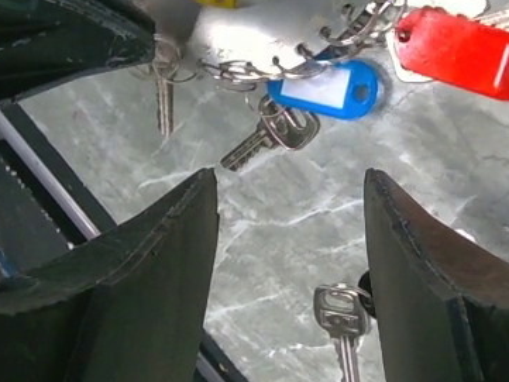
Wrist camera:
Sweeping across the picture rightward, which of the red-headed key seen at column 492, row 62 or the blue key seen at column 343, row 93 gets touched last?

The red-headed key.

In Hebrew reading order, which of the red-headed key seen at column 492, row 62 or the blue key seen at column 343, row 93 would be read first?

The red-headed key.

